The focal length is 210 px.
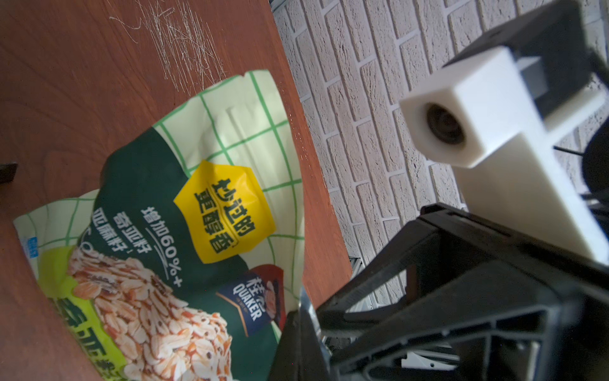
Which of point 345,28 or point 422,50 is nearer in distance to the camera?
point 422,50

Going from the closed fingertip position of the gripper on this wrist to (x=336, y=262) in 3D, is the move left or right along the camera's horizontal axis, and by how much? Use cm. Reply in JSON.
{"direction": "right", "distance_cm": 9.7}

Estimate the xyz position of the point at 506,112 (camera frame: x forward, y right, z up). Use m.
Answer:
(0.070, 0.067, 0.026)

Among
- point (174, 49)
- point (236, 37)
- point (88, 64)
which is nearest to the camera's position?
point (88, 64)

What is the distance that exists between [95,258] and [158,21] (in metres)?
0.290

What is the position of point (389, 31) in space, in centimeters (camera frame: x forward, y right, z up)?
(46.2, 19.3, 33.4)

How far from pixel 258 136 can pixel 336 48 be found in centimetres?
54.4

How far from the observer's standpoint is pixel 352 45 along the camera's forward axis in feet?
1.649

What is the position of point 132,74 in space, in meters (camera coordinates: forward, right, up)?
(0.236, -0.186, 0.127)

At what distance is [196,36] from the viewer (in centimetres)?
32.1

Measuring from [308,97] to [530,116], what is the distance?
1.889 feet

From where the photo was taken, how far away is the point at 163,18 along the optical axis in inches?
11.09

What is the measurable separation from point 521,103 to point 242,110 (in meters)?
0.098

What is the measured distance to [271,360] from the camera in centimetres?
13.5

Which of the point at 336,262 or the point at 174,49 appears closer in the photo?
the point at 174,49

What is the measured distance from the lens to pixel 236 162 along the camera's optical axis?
3.79 inches

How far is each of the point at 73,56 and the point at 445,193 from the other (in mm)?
643

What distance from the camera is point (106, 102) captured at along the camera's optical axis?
212 millimetres

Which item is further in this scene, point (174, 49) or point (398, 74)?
point (398, 74)

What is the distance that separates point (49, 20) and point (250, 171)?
258 mm

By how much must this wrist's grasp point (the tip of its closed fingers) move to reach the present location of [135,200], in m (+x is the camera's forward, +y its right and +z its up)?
(0.016, -0.086, 0.049)

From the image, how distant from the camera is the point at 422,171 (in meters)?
0.511

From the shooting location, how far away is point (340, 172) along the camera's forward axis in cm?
61.5

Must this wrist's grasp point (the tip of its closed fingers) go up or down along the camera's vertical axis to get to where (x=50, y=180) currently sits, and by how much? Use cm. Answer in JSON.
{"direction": "up", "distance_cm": 6.3}

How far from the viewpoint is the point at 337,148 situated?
0.597m

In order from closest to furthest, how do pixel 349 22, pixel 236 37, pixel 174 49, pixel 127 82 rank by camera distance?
pixel 127 82 < pixel 174 49 < pixel 236 37 < pixel 349 22

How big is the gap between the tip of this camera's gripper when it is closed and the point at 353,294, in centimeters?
3.8
